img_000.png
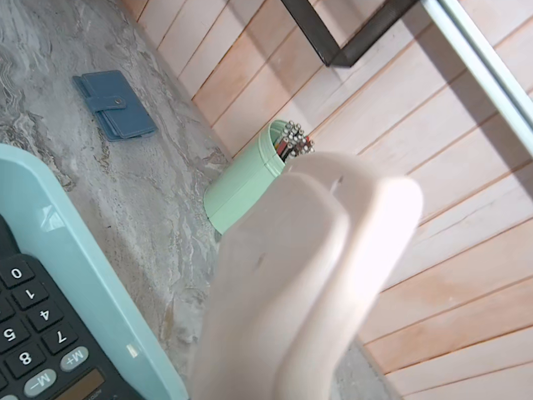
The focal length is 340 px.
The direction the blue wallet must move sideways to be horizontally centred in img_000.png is right.
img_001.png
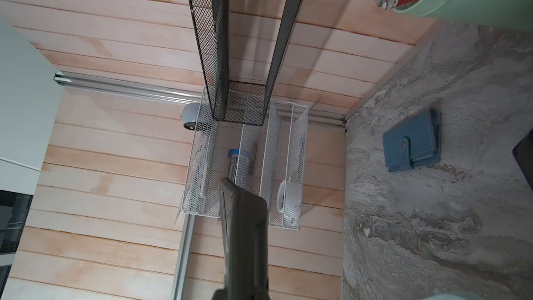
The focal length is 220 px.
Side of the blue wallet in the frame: right.
